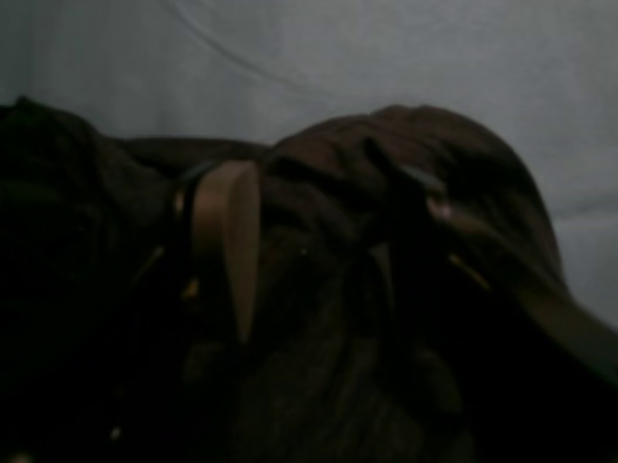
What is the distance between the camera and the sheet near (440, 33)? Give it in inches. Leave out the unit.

9

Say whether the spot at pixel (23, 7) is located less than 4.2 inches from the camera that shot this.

No.

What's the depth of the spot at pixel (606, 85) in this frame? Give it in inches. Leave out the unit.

9

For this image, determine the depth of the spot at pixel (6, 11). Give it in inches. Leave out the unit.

10

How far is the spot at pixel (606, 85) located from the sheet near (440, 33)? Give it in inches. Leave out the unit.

4

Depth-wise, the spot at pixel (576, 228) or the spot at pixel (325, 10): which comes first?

spot at pixel (576, 228)

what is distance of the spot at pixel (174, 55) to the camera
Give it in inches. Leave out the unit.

9

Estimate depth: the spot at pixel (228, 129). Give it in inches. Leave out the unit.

9

